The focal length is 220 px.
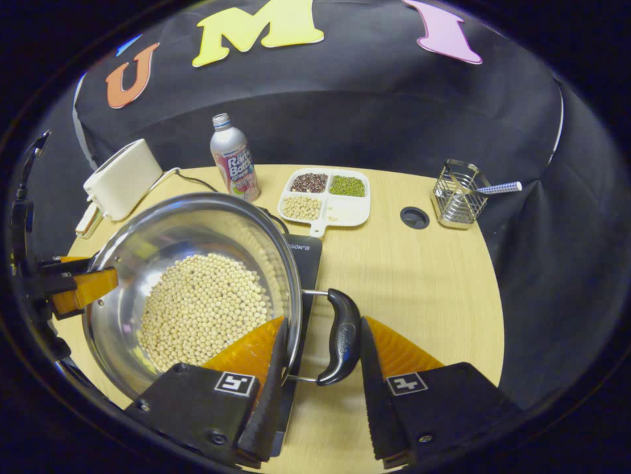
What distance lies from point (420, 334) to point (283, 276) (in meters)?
0.203

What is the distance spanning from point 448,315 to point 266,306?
0.786 feet

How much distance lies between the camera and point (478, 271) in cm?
26.6

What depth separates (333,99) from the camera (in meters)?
0.389

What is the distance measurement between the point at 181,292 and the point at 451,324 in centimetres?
34.8

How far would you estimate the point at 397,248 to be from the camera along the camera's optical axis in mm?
306

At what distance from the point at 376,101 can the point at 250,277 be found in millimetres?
483

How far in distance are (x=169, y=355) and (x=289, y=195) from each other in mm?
344

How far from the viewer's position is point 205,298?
0.196 metres

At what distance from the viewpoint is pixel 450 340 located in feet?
0.678

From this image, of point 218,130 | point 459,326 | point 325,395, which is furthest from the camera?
point 218,130

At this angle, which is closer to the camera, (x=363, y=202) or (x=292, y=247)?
(x=292, y=247)

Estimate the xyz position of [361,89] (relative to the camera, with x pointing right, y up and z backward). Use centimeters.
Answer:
(10.2, 38.0, -35.6)

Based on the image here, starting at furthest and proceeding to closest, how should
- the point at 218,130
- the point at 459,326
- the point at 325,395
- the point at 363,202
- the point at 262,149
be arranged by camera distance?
the point at 262,149 > the point at 363,202 > the point at 218,130 > the point at 459,326 > the point at 325,395

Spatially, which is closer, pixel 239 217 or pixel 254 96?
pixel 239 217

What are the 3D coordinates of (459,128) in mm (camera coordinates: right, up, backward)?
(362, 318, -371)

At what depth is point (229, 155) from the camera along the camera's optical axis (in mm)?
298

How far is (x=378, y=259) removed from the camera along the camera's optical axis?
0.296 meters

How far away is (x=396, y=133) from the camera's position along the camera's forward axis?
0.440m

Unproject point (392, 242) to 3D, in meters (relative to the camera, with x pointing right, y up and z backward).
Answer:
(0.119, -0.009, -0.314)

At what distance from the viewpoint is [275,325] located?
126 millimetres

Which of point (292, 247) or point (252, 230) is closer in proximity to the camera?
point (252, 230)

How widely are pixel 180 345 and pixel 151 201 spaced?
47.2 centimetres
